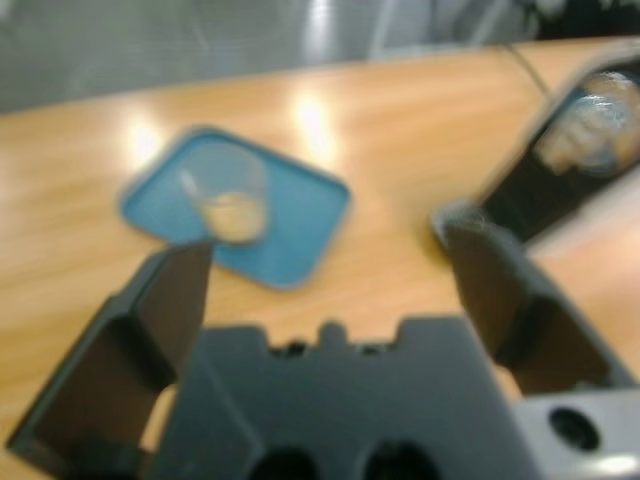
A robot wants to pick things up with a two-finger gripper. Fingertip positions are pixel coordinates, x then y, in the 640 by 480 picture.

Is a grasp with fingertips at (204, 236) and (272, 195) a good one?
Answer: Yes

